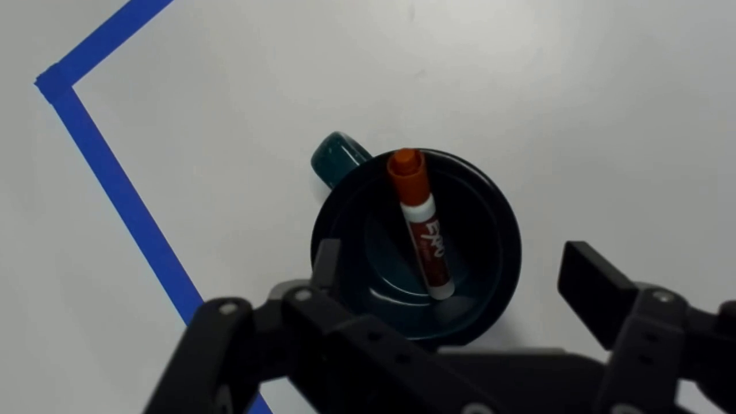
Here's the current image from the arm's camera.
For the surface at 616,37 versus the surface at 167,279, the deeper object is the surface at 167,279.
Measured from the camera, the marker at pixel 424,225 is 213 millimeters away.
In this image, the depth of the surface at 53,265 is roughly 352 millimeters.
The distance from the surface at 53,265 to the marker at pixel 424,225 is 325 millimeters.
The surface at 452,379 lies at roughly 76 millimeters from the camera.
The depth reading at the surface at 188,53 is 326 millimeters.
